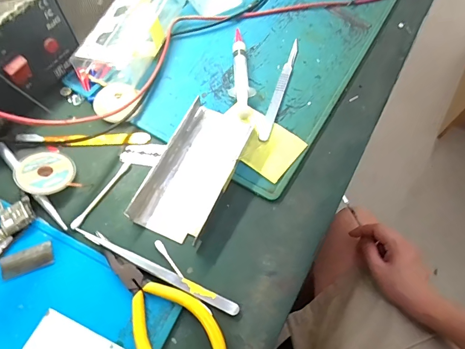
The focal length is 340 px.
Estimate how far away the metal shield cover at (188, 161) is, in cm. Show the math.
Opposite edges: (223, 113), (156, 233)
Actual size across the line of sight ≈ 11.8 cm
Size in the image = √((223 - 156)² + (233 - 113)²) = 137 px
Distance from the camera = focal length · actual size / size in the image = 340 · 11.8 / 137 = 29.3 cm
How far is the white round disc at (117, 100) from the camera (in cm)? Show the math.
Opposite edges: (131, 85), (104, 120)
Actual size across the line of sight ≈ 4.2 cm
Size in the image = √((131 - 104)² + (120 - 85)²) = 44 px
Distance from the camera = focal length · actual size / size in the image = 340 · 4.2 / 44 = 32.5 cm
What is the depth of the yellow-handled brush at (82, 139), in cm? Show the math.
Opposite edges: (15, 140), (150, 138)
Actual size across the line of sight ≈ 12.5 cm
Size in the image = √((150 - 15)² + (140 - 138)²) = 135 px
Distance from the camera = focal length · actual size / size in the image = 340 · 12.5 / 135 = 31.5 cm
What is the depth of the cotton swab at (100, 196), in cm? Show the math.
Opposite edges: (129, 163), (71, 229)
Actual size across the line of sight ≈ 7.5 cm
Size in the image = √((129 - 71)² + (229 - 163)²) = 88 px
Distance from the camera = focal length · actual size / size in the image = 340 · 7.5 / 88 = 29.0 cm
